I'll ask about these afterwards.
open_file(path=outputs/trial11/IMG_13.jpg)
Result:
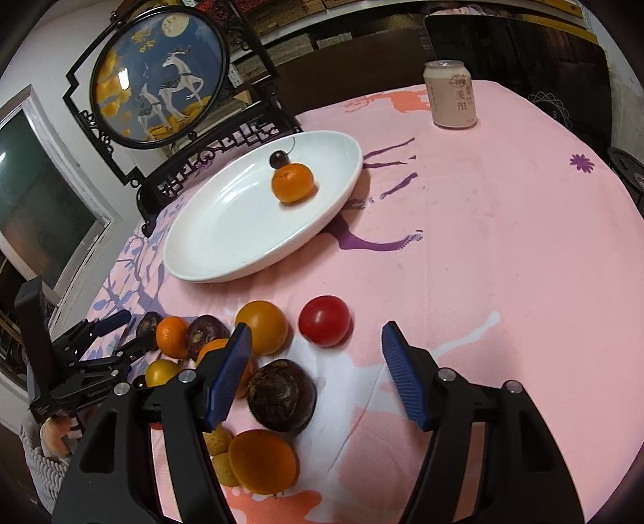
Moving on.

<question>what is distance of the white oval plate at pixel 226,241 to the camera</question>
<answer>About 26.5 centimetres.</answer>
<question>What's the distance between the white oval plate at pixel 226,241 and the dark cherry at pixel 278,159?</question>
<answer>Straight line: 12.9 centimetres.</answer>
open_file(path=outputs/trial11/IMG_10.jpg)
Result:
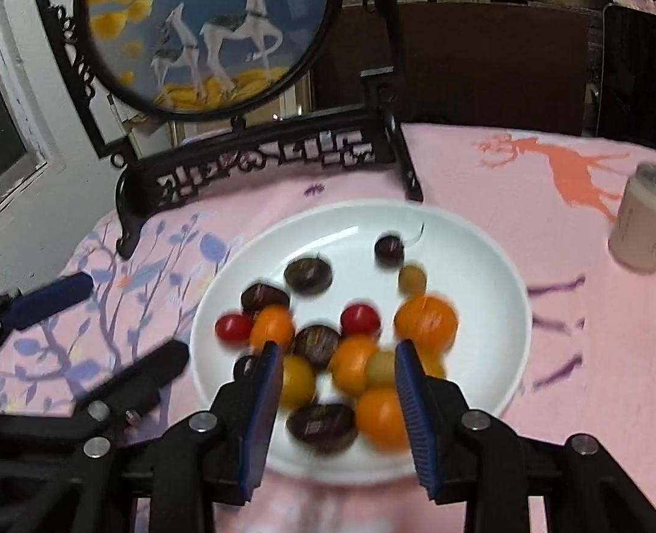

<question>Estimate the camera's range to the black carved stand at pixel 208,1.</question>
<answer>Around 30.5 centimetres.</answer>
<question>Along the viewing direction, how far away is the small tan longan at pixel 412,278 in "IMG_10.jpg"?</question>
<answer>About 29.1 centimetres from the camera.</answer>
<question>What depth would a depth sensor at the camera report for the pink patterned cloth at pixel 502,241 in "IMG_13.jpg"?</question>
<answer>Somewhere near 13.9 centimetres.</answer>
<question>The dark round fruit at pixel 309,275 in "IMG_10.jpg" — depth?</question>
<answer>Estimated at 31.1 centimetres.</answer>
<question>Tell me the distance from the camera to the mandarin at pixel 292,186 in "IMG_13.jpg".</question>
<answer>It's about 23.4 centimetres away.</answer>
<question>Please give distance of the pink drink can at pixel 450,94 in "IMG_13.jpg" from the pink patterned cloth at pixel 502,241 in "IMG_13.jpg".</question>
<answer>About 20.6 centimetres.</answer>
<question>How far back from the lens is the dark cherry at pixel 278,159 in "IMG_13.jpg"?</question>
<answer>Maybe 30.4 centimetres.</answer>
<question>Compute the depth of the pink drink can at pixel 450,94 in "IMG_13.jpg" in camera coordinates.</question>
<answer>Around 21.6 centimetres.</answer>
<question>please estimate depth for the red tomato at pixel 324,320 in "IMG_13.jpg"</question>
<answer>I'd estimate 13.6 centimetres.</answer>
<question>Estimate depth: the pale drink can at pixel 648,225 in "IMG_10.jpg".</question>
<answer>Close to 22.9 centimetres.</answer>
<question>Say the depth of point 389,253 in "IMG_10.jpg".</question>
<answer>The camera is 31.3 centimetres from point 389,253 in "IMG_10.jpg".</answer>
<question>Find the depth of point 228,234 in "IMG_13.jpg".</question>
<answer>The camera is 27.4 centimetres from point 228,234 in "IMG_13.jpg".</answer>
